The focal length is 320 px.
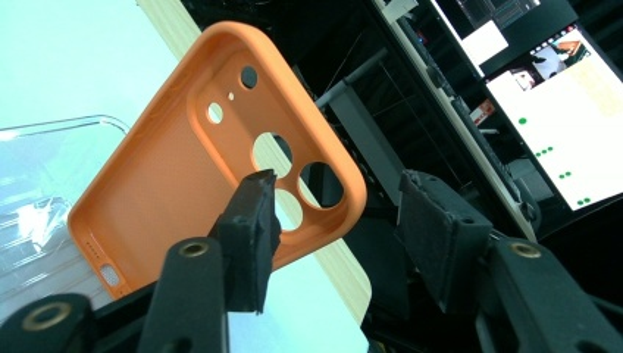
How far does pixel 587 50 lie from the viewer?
43.94 inches

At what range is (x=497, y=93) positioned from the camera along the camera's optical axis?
50.02 inches

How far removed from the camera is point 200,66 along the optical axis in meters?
0.106

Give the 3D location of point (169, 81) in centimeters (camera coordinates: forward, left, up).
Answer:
(10.7, 4.7, 3.2)

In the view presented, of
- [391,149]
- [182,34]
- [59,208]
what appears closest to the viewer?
[59,208]

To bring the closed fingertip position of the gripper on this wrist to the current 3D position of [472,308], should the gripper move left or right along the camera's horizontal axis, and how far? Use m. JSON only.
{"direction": "right", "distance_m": 0.031}

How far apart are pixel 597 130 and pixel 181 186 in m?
1.469

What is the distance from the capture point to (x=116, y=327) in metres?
0.057

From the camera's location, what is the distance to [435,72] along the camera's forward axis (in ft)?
3.532

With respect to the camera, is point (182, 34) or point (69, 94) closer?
point (69, 94)

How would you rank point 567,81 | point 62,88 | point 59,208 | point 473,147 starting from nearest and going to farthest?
1. point 59,208
2. point 62,88
3. point 473,147
4. point 567,81

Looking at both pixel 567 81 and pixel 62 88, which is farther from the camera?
pixel 567 81

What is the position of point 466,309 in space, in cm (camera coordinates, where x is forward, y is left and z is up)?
(7.8, -3.9, -3.3)

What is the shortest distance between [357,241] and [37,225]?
75.2 cm

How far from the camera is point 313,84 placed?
1.805 meters

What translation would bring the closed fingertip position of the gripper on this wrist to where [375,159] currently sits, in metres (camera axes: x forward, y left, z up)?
(1.478, -0.316, 0.094)

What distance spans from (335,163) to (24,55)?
232 millimetres

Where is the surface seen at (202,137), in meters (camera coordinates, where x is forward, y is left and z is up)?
(0.119, 0.040, 0.015)

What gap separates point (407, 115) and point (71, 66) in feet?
5.159

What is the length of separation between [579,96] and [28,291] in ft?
4.998

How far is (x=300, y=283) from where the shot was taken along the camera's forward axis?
0.285m

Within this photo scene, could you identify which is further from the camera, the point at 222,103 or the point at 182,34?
the point at 182,34

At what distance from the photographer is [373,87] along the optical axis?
175.3 centimetres

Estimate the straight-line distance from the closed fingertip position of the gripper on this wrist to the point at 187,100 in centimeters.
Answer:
6.4

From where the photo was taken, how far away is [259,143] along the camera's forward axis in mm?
370

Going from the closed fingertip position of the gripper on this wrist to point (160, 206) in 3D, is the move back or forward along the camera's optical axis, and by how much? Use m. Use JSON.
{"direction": "forward", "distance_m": 0.027}

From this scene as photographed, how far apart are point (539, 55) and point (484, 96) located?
23.4 cm
